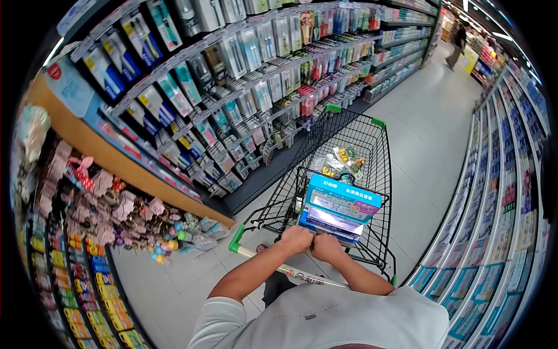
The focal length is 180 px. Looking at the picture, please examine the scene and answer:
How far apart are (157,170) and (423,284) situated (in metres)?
1.732

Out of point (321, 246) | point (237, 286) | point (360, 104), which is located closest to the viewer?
point (237, 286)

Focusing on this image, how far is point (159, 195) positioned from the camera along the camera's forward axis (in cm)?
61.4

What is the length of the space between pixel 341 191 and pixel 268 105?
2.287 ft

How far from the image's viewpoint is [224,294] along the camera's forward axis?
0.975 ft

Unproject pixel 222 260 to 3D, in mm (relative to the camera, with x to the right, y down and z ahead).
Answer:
(-502, 689, 1318)

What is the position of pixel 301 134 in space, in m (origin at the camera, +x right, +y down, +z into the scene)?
(0.161, -0.383, 1.539)

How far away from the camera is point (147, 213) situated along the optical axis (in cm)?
58.9

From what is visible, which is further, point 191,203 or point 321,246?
point 191,203

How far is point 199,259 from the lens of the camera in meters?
1.301

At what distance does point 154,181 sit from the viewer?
1.839ft

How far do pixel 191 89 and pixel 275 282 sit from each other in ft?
2.968

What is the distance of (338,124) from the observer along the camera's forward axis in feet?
5.298

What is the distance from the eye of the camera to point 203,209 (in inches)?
36.31

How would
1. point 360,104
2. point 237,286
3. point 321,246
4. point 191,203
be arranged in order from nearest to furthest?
point 237,286 < point 321,246 < point 191,203 < point 360,104

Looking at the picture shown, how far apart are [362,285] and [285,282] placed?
43.2cm

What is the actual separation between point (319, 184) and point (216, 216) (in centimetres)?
80.1

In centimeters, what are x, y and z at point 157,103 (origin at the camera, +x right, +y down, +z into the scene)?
(-47.3, -28.0, 50.9)

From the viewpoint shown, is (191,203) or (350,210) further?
(191,203)

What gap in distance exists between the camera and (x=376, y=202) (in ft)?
1.511

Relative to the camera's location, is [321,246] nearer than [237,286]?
No

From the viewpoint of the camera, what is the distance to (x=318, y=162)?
1.062 meters

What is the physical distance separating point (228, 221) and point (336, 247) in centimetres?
90.4
